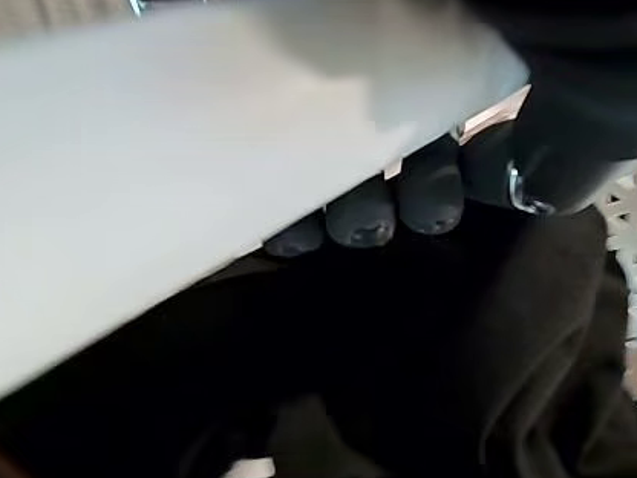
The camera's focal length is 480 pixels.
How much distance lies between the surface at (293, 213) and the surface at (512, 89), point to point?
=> 4.3 centimeters.
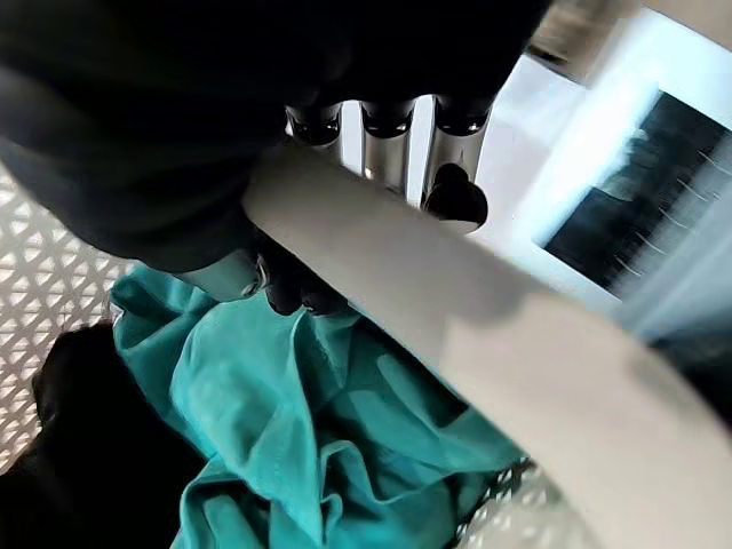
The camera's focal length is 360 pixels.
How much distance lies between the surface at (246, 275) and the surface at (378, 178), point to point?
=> 5.8 centimeters.
